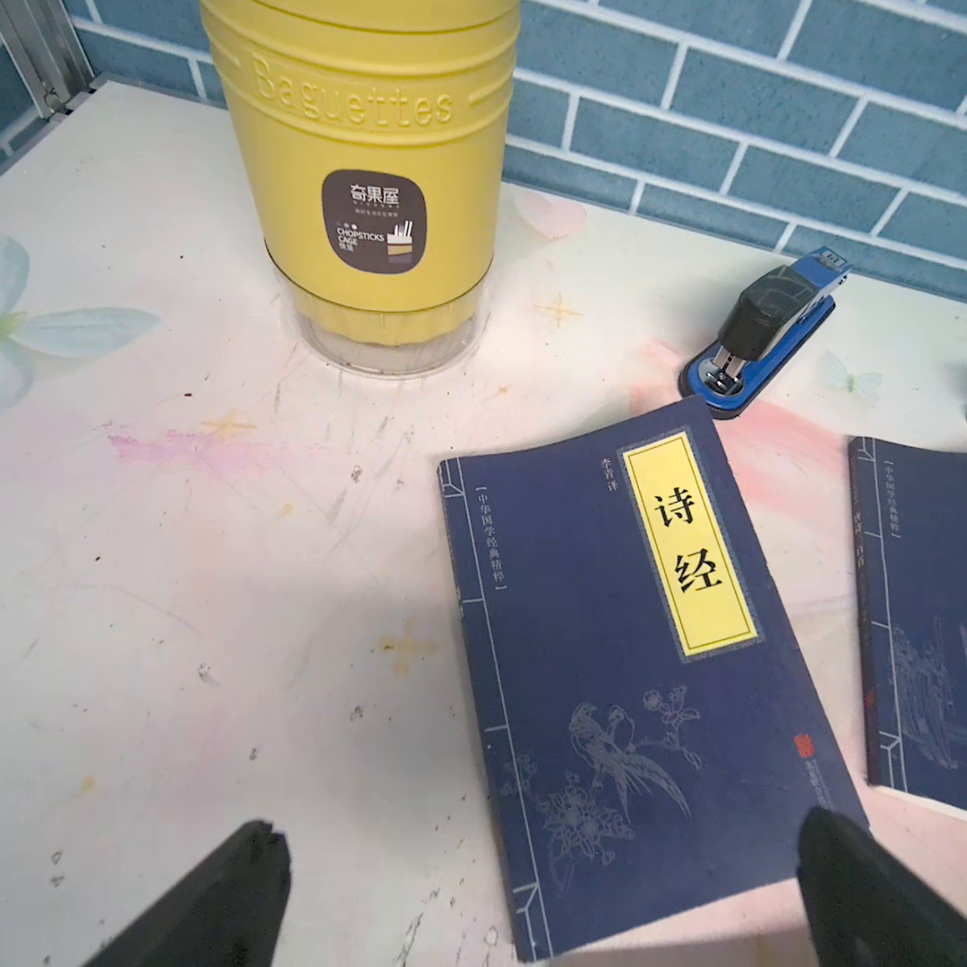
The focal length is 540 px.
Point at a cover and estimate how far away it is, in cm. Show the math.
Position in the image: (664, 760)
Endpoints: (477, 715), (784, 614)
Apparent size = √((784 − 477)² + (715 − 614)²) = 323 px
True size ≈ 12.6 cm
Distance = focal length × true size / apparent size = 540 × 12.6 / 323 = 21.1 cm
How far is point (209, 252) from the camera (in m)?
0.310
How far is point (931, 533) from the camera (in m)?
0.278
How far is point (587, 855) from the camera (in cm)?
18.8
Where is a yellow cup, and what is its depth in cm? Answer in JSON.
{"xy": [368, 92], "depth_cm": 17.4}
